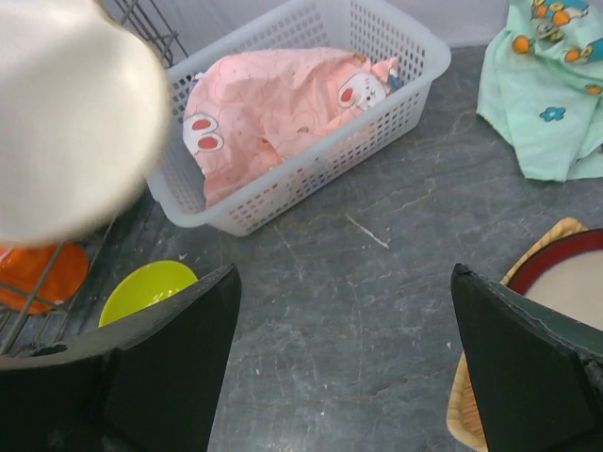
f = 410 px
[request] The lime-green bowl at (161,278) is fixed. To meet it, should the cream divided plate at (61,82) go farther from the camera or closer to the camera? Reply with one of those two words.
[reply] farther
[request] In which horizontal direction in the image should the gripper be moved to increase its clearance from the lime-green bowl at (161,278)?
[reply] right
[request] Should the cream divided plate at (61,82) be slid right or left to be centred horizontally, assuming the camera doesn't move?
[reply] right
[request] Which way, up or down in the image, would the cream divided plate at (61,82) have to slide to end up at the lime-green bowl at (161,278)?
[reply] down
